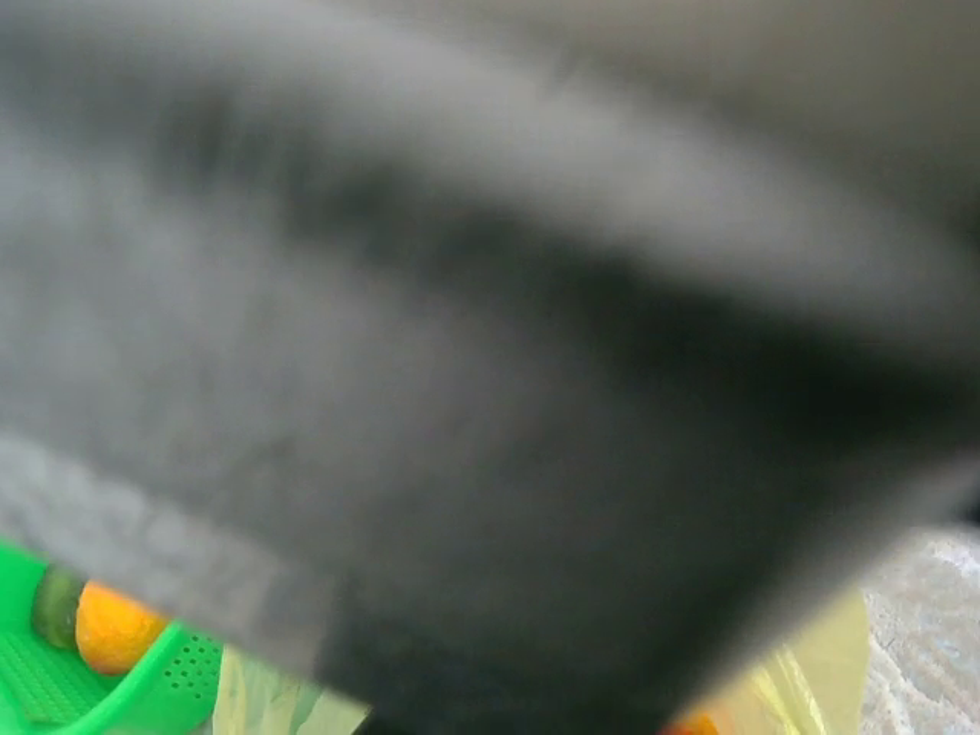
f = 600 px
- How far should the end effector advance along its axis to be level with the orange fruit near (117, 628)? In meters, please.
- 0.198 m
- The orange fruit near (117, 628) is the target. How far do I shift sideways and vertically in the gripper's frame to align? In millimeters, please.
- 247 mm to the left, 258 mm down
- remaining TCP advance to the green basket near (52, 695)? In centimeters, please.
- 16.1 cm
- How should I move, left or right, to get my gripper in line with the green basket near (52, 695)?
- left
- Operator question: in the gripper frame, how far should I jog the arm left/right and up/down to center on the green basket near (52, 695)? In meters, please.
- 0.269 m to the left, 0.272 m down
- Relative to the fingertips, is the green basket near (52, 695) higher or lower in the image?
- lower
